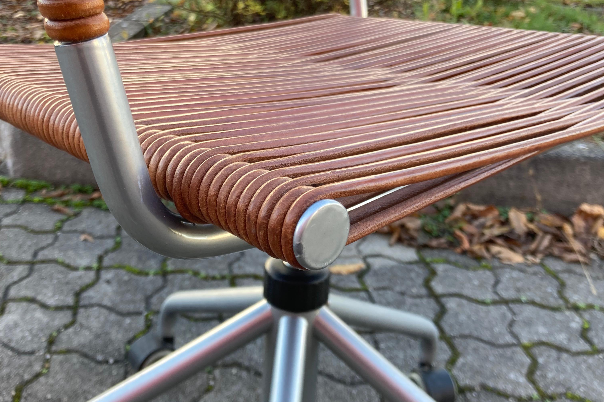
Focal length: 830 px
Measured from the camera, the chair leg at [388, 323] is 1118 millimetres away.
From the lens, the point at [119, 176] is about 629 millimetres away.
The point at [565, 365] is at a depth of 1247 millimetres.
From the lens, the point at [289, 227] is about 584 millimetres away.
The camera sees the point at [507, 377] at a depth of 1213 millimetres.
As the crow flies, the point at [119, 176] to the chair leg at [388, 323] is 596 millimetres.
